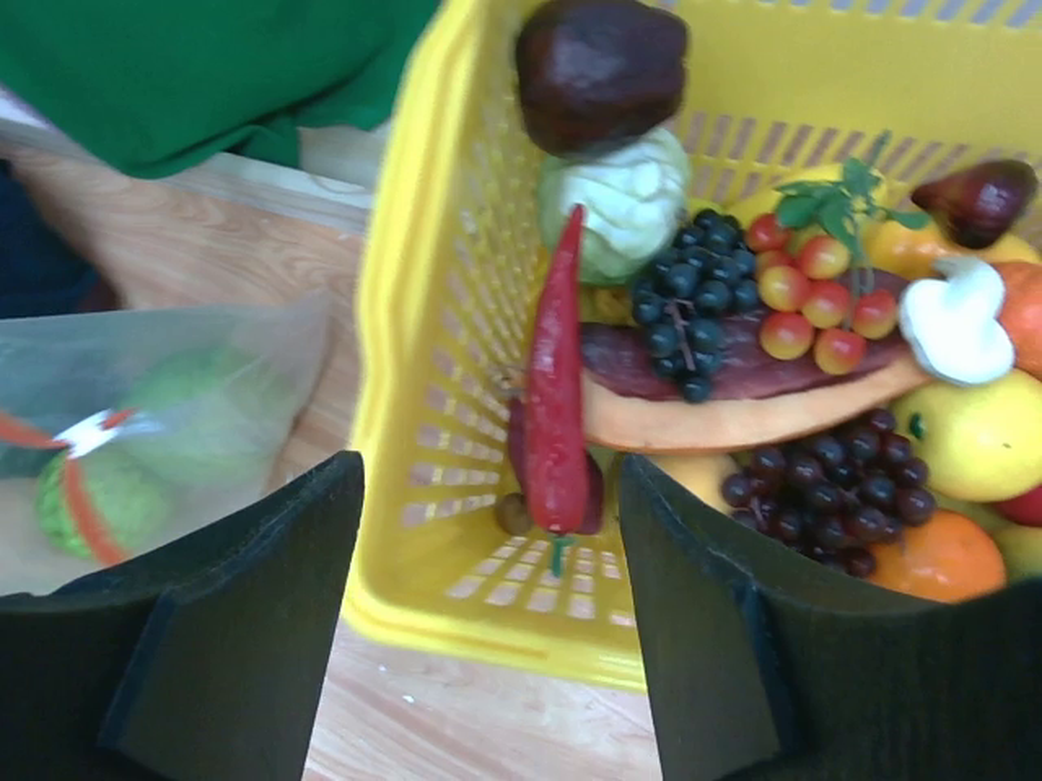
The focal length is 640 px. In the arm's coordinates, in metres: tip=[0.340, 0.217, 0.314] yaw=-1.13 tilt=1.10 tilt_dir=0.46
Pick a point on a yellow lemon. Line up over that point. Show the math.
Yellow lemon: at (974, 435)
Going straight down, the gripper lands at: (519, 509)
Gap right in the image ≈ 0.243 m
Gap up in the image ≈ 0.036 m
Image right, in the arm's axes = (cos(yaw), sin(yaw)) = (cos(-1.13), sin(-1.13)) = (0.427, -0.904)
Image up, in the arm's axes = (-sin(yaw), cos(yaw)) = (0.904, 0.427)
Move = gap right × image right + gap up × image up = 0.243 × (0.427, -0.904) + 0.036 × (0.904, 0.427) = (0.136, -0.204) m
New position = tip + move = (0.340, 0.217) + (0.136, -0.204) = (0.476, 0.013) m
Distance to move = √(0.136² + (-0.204)²) = 0.245 m
Already lined up (within 0.02 m)? 0.245 ≥ 0.02, so no
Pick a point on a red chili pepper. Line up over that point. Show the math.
Red chili pepper: at (556, 446)
Going straight down, the gripper lands at: (519, 509)
Gap right in the image ≈ 0.020 m
Gap up in the image ≈ 0.028 m
Image right, in the arm's axes = (cos(yaw), sin(yaw)) = (cos(-1.13), sin(-1.13)) = (0.427, -0.904)
Image up, in the arm's axes = (-sin(yaw), cos(yaw)) = (0.904, 0.427)
Move = gap right × image right + gap up × image up = 0.020 × (0.427, -0.904) + 0.028 × (0.904, 0.427) = (0.034, -0.006) m
New position = tip + move = (0.340, 0.217) + (0.034, -0.006) = (0.374, 0.211) m
Distance to move = √(0.034² + (-0.006)²) = 0.035 m
Already lined up (within 0.02 m)? 0.035 ≥ 0.02, so no
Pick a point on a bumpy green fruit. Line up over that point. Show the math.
Bumpy green fruit: at (132, 500)
Going straight down, the gripper lands at: (519, 509)
Gap right in the image ≈ -0.243 m
Gap up in the image ≈ 0.007 m
Image right, in the arm's axes = (cos(yaw), sin(yaw)) = (cos(-1.13), sin(-1.13)) = (0.427, -0.904)
Image up, in the arm's axes = (-sin(yaw), cos(yaw)) = (0.904, 0.427)
Move = gap right × image right + gap up × image up = -0.243 × (0.427, -0.904) + 0.007 × (0.904, 0.427) = (-0.097, 0.223) m
New position = tip + move = (0.340, 0.217) + (-0.097, 0.223) = (0.243, 0.440) m
Distance to move = √((-0.097)² + 0.223²) = 0.243 m
Already lined up (within 0.02 m)? 0.243 ≥ 0.02, so no
